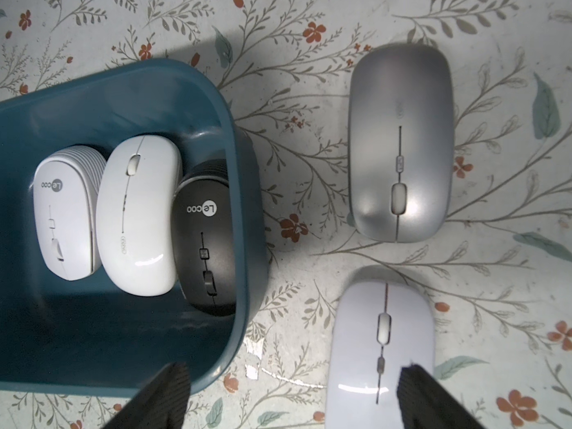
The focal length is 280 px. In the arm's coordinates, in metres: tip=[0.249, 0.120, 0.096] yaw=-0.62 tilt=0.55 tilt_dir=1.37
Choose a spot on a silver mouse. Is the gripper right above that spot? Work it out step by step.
Silver mouse: pixel (398, 144)
Going straight down, the gripper lands at: (330, 308)
Offset right in the picture ≈ 0.041 m
Offset up in the picture ≈ 0.093 m
Picture right, in the arm's axes = (cos(yaw), sin(yaw)) = (cos(-0.62), sin(-0.62)) = (0.814, -0.581)
Picture up, in the arm's axes = (-sin(yaw), cos(yaw)) = (0.581, 0.814)
Move = offset right × picture right + offset up × picture up = 0.041 × (0.814, -0.581) + 0.093 × (0.581, 0.814) = (0.087, 0.052) m
Target = tip + move = (0.249, 0.120) + (0.087, 0.052) = (0.336, 0.172) m
Length of the move = √(0.087² + 0.052²) = 0.101 m
Lined up (within 0.02 m)? 0.101 ≥ 0.02, so no
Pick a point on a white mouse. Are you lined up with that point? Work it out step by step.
White mouse: pixel (380, 364)
Going straight down, the gripper lands at: (330, 308)
Offset right in the picture ≈ 0.031 m
Offset up in the picture ≈ -0.021 m
Picture right, in the arm's axes = (cos(yaw), sin(yaw)) = (cos(-0.62), sin(-0.62)) = (0.814, -0.581)
Picture up, in the arm's axes = (-sin(yaw), cos(yaw)) = (0.581, 0.814)
Move = offset right × picture right + offset up × picture up = 0.031 × (0.814, -0.581) + (-0.021) × (0.581, 0.814) = (0.013, -0.035) m
Target = tip + move = (0.249, 0.120) + (0.013, -0.035) = (0.262, 0.085) m
Length of the move = √(0.013² + (-0.035)²) = 0.037 m
Lined up (within 0.02 m)? 0.037 ≥ 0.02, so no
